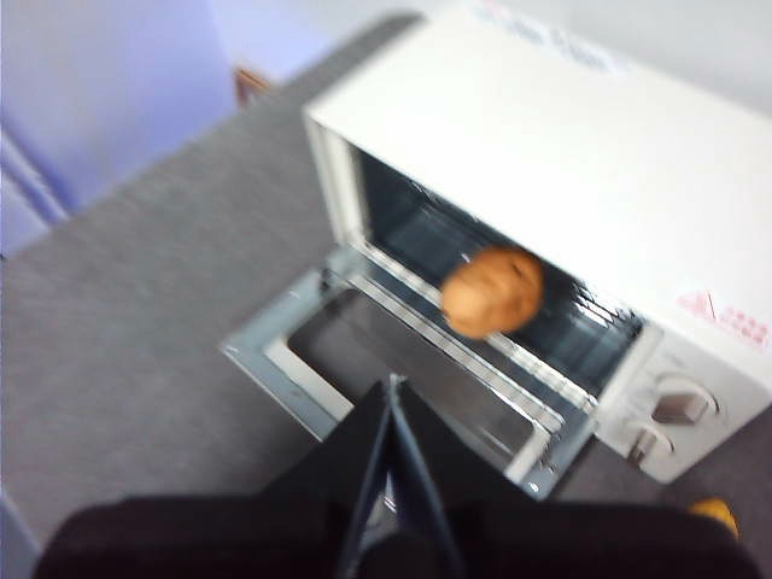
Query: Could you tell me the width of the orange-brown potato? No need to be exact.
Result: about 8 centimetres
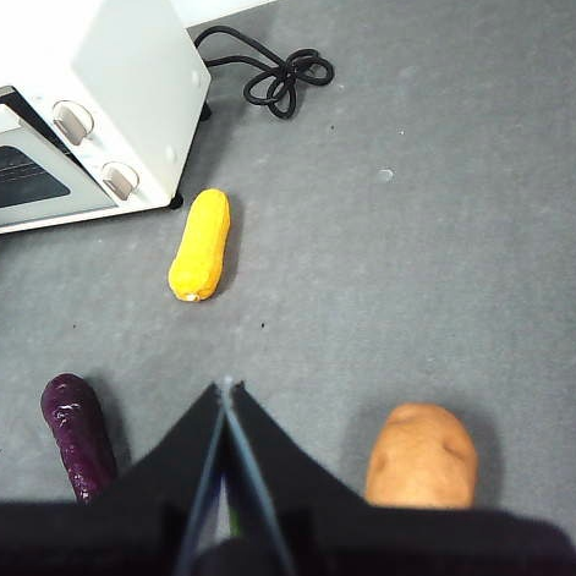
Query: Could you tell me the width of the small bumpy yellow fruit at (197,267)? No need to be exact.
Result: about 4 centimetres
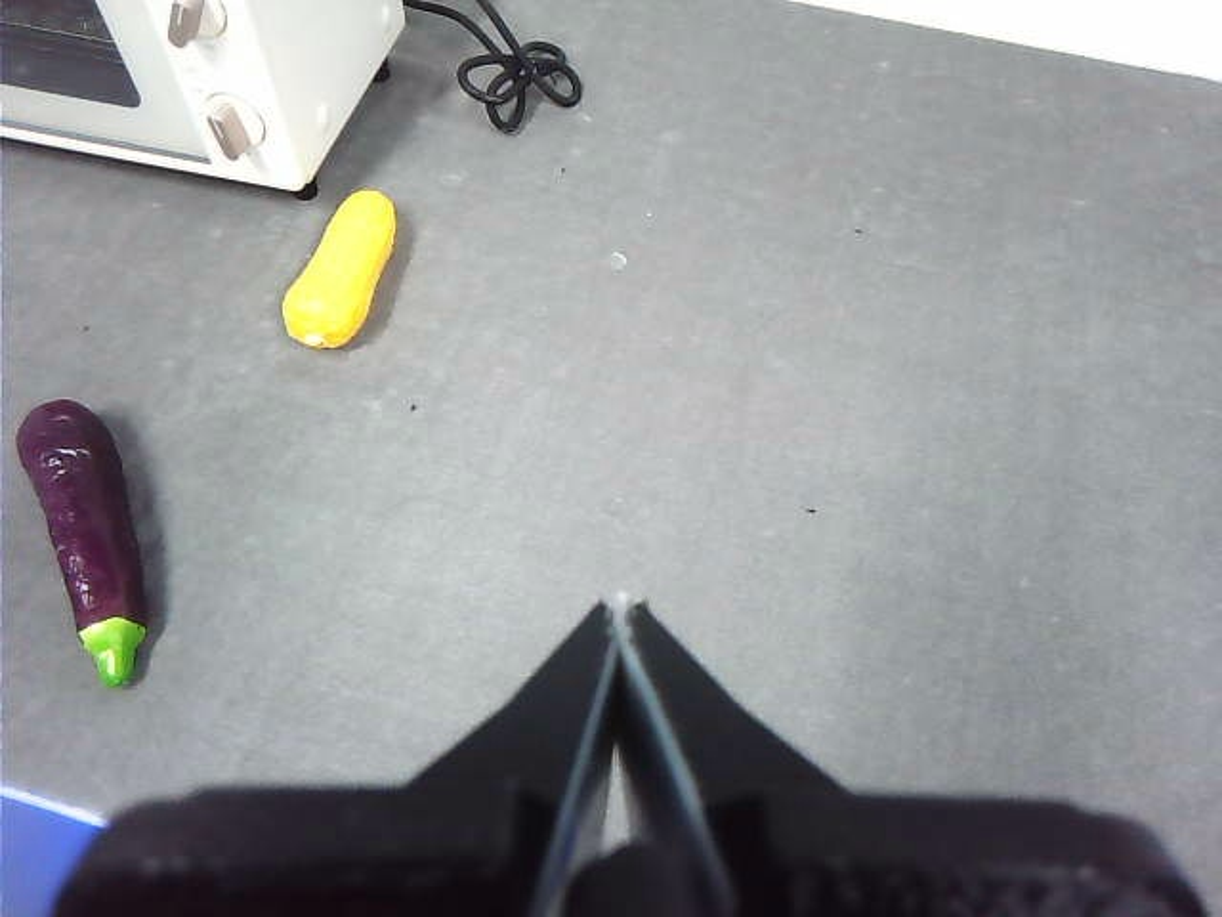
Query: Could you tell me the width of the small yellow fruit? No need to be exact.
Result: about 4 centimetres
